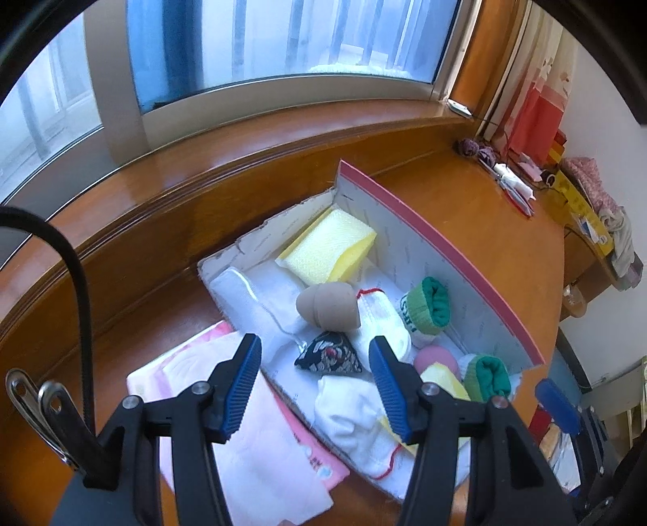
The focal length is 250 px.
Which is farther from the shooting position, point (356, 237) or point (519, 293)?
point (519, 293)

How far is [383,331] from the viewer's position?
0.19 metres

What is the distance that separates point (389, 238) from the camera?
231mm

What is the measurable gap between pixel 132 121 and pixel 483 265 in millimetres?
478

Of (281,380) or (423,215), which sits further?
(423,215)

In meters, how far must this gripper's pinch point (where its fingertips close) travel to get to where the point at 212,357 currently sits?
0.07

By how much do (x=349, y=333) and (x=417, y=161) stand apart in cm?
39.9

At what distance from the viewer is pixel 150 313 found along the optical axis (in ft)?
0.68

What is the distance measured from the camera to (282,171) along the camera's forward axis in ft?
0.78

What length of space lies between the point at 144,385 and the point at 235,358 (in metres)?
0.09

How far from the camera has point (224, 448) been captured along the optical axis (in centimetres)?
10.9

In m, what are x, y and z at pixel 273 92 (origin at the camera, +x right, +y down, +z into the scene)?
(-0.052, -0.235, 0.252)

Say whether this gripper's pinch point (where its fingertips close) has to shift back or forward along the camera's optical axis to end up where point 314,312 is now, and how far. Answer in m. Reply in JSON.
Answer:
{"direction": "forward", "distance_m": 0.059}

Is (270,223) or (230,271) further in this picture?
(270,223)

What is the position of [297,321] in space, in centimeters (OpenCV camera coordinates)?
(-1.5, 4.3, 22.3)

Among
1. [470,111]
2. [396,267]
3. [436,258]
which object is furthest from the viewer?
[470,111]

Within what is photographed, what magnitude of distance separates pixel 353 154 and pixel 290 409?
0.956ft

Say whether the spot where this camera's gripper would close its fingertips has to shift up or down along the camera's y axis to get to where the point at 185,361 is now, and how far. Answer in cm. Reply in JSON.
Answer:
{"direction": "down", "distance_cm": 2.0}

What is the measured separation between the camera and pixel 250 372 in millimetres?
96

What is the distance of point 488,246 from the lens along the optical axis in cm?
32.8

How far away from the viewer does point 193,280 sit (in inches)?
9.27

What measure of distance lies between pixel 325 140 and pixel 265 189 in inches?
3.56

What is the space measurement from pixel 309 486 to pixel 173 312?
0.19 metres

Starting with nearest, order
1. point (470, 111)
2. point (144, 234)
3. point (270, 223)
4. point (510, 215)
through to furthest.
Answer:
point (144, 234), point (270, 223), point (510, 215), point (470, 111)

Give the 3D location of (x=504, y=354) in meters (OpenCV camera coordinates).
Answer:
(0.180, 0.075, 0.174)

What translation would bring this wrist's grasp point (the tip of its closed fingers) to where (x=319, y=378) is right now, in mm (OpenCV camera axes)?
(5, 54, 68)

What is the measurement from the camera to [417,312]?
0.659 feet
